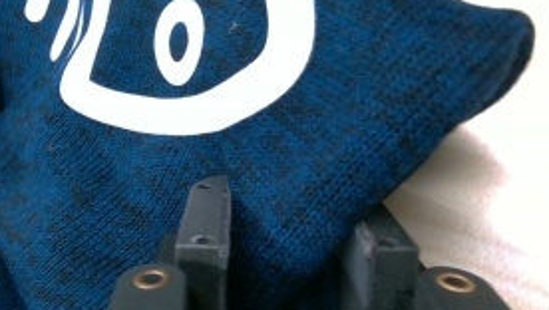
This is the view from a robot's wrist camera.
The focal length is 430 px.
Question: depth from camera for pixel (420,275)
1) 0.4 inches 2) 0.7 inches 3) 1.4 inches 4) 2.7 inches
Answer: 4) 2.7 inches

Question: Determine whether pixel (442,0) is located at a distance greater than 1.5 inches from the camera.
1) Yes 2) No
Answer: 1) Yes

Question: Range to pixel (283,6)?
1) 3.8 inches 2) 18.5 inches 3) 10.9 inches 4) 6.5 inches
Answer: 1) 3.8 inches

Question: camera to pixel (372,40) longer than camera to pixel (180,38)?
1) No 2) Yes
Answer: 1) No

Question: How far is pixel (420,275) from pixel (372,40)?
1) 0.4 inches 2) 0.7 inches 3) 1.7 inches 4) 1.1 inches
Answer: 3) 1.7 inches

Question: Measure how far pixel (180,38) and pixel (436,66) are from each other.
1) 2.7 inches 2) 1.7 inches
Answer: 1) 2.7 inches

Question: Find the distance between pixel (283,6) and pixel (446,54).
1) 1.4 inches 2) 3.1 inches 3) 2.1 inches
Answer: 1) 1.4 inches

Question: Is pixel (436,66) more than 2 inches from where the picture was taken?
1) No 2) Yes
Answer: 2) Yes

